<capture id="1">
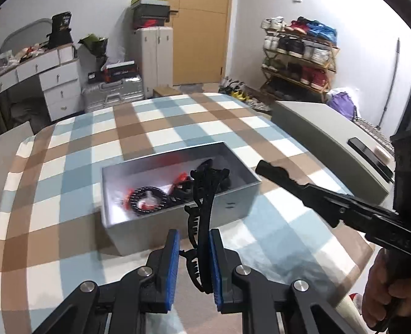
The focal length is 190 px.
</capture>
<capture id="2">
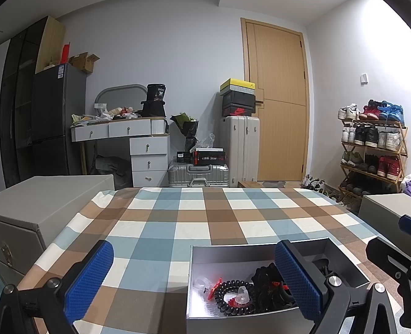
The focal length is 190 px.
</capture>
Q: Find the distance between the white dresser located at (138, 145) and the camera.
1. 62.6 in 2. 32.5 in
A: 1. 62.6 in
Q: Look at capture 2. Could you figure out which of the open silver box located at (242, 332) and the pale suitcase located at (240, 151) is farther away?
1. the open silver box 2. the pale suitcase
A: 2. the pale suitcase
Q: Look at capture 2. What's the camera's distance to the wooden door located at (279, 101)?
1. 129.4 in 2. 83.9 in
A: 2. 83.9 in
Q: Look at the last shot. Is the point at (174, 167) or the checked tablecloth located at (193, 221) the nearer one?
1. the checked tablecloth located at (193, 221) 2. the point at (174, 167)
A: 1. the checked tablecloth located at (193, 221)
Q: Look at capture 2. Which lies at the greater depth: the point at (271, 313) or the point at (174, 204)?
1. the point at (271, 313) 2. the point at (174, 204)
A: 2. the point at (174, 204)
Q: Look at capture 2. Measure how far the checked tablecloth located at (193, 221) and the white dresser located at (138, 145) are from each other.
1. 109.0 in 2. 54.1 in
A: 2. 54.1 in
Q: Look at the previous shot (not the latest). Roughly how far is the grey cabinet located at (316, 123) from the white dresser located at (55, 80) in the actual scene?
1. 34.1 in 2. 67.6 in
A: 2. 67.6 in
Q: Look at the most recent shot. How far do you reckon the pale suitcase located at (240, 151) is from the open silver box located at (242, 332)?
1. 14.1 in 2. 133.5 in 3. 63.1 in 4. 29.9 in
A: 3. 63.1 in
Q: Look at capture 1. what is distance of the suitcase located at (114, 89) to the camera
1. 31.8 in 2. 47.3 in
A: 2. 47.3 in
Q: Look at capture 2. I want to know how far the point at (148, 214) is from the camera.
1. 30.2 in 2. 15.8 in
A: 2. 15.8 in
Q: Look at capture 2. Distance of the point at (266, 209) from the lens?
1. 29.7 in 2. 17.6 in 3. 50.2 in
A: 2. 17.6 in
